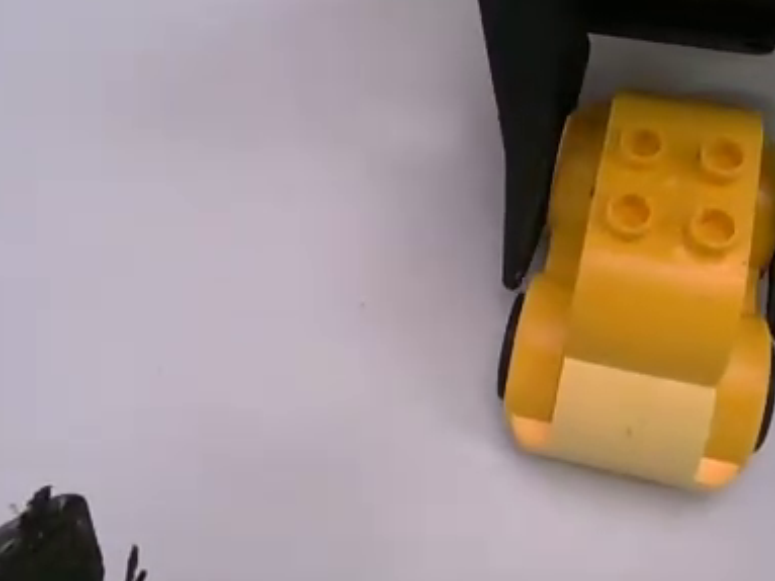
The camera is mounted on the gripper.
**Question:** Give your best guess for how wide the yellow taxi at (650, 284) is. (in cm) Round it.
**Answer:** 5 centimeters.

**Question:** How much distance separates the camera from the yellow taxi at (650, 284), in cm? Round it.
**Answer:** 16 centimeters.

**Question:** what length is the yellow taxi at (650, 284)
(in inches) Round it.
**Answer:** 3 inches.

